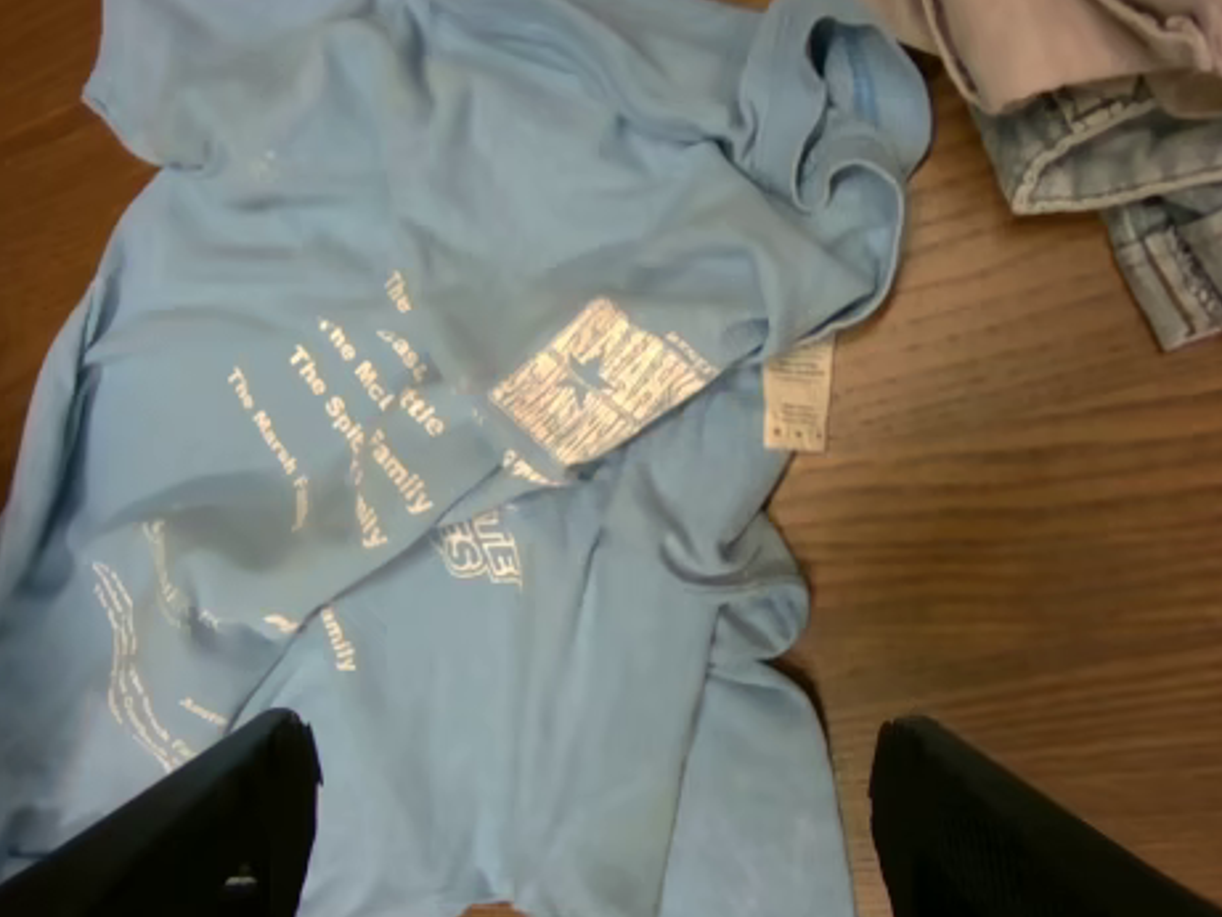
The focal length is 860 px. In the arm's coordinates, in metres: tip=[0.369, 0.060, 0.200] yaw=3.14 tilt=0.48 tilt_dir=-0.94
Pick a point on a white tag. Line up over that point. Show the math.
White tag: pixel (801, 369)
Spot straight below the gripper: (774, 518)
Offset right in the image: about 0.009 m
Offset up in the image: about 0.051 m
Image right, in the arm's axes = (cos(yaw), sin(yaw)) = (cos(3.14), sin(3.14)) = (-1.000, 0.002)
Image up, in the arm's axes = (-sin(yaw), cos(yaw)) = (-0.002, -1.000)
Move = offset right * image right + offset up * image up = 0.009 * (-1.000, 0.002) + 0.051 * (-0.002, -1.000) = (-0.009, -0.051) m
Goal = tip + move = (0.369, 0.060) + (-0.009, -0.051) = (0.360, 0.009) m
Length of the move = sqrt((-0.009)^2 + (-0.051)^2) = 0.052 m
Lined up before moving (within 0.02 m)? 0.052 >= 0.02, so no
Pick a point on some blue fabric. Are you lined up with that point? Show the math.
Blue fabric: pixel (526, 194)
Spot straight below the gripper: (774, 518)
Offset right in the image: about -0.090 m
Offset up in the image: about 0.115 m
Image right, in the arm's axes = (cos(yaw), sin(yaw)) = (cos(3.14), sin(3.14)) = (-1.000, 0.002)
Image up, in the arm's axes = (-sin(yaw), cos(yaw)) = (-0.002, -1.000)
Move = offset right * image right + offset up * image up = -0.090 * (-1.000, 0.002) + 0.115 * (-0.002, -1.000) = (0.090, -0.115) m
Goal = tip + move = (0.369, 0.060) + (0.090, -0.115) = (0.459, -0.055) m
Length of the move = sqrt(0.090^2 + (-0.115)^2) = 0.146 m
Lined up (within 0.02 m)? 0.146 >= 0.02, so no
